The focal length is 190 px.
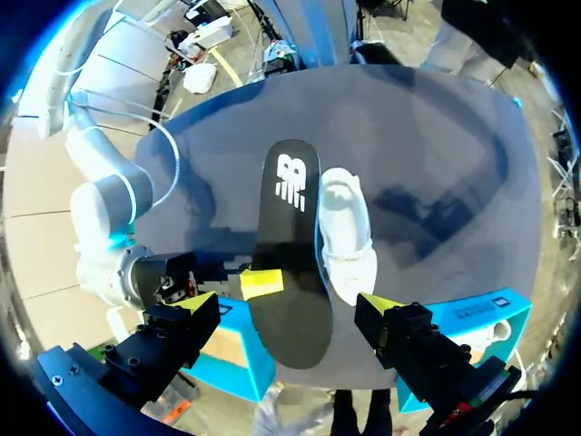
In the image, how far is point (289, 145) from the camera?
19.2cm

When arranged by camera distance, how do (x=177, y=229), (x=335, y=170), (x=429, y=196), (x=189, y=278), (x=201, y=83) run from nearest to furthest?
1. (x=189, y=278)
2. (x=335, y=170)
3. (x=429, y=196)
4. (x=177, y=229)
5. (x=201, y=83)

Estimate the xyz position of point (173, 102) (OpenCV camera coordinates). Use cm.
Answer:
(-129.5, -135.4, 155.7)

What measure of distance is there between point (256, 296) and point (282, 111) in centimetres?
44.2

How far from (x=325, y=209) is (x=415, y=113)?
343mm

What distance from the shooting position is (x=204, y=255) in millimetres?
539

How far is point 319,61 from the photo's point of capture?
2.096 ft

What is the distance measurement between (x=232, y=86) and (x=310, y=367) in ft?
6.002

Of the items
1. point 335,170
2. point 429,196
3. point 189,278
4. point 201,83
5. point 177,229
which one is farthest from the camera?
point 201,83

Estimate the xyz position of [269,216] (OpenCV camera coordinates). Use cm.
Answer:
(-1.9, -0.6, 18.6)

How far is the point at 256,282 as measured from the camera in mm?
172

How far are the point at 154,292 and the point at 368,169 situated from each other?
1.441 ft

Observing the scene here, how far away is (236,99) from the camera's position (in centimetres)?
47.4

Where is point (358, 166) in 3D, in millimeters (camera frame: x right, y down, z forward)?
(154, -124, 396)

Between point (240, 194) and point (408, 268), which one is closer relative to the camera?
point (408, 268)

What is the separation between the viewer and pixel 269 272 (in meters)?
0.176

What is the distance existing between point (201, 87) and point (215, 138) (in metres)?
1.432

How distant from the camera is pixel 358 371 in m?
0.418

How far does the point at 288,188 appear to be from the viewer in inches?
7.35

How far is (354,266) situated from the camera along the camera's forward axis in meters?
0.316

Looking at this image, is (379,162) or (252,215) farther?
(252,215)

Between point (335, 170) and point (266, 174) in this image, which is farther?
point (335, 170)

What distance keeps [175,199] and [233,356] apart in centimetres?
58.3
